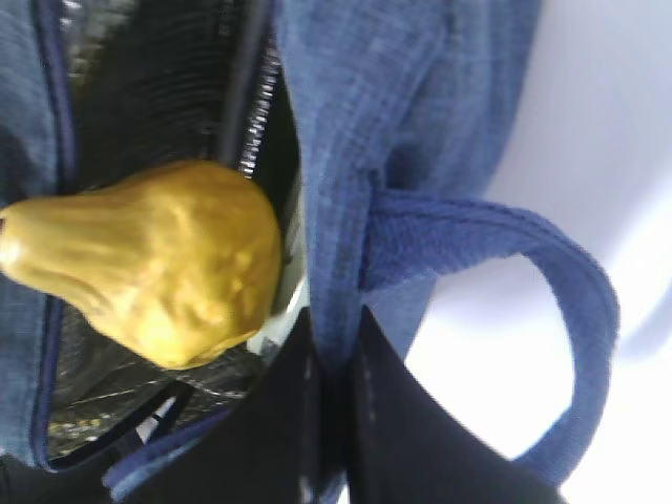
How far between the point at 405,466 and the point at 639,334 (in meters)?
0.194

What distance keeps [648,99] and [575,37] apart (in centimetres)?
3.9

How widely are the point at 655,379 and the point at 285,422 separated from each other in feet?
0.654

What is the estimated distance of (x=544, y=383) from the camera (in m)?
0.246

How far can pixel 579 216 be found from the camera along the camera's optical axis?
221 millimetres

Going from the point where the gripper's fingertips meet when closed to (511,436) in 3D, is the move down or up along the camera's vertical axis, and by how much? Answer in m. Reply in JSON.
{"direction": "down", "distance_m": 0.076}

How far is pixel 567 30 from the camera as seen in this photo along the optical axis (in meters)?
0.196

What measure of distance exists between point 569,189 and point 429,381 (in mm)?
131

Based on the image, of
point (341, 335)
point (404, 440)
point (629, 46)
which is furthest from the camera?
point (629, 46)

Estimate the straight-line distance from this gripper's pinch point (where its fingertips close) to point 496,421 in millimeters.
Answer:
179

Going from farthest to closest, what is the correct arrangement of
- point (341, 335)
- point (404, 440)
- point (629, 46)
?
1. point (629, 46)
2. point (341, 335)
3. point (404, 440)

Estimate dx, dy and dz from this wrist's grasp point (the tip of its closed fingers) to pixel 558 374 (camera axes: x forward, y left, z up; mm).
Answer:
(120, -103, -40)

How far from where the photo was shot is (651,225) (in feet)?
0.686

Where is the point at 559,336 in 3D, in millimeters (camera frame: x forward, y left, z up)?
(239, -102, -48)

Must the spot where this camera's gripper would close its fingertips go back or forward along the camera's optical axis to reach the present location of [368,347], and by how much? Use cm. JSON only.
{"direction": "back", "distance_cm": 2.5}

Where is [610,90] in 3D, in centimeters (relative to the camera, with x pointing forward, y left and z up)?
(20.4, -10.7, 5.6)

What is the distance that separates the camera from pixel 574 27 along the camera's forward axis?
19.7 cm

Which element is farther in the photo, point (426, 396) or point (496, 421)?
point (496, 421)

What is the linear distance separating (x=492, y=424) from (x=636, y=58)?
0.181 m

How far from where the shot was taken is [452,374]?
0.277m

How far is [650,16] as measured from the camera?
202 mm

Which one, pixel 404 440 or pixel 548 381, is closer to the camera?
pixel 404 440

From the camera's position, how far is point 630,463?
22.1 cm

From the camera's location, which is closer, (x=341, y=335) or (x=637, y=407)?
(x=341, y=335)

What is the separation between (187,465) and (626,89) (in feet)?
0.690

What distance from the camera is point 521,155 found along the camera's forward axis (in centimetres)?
20.7

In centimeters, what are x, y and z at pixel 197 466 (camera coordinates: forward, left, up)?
(6.3, 1.7, -2.8)
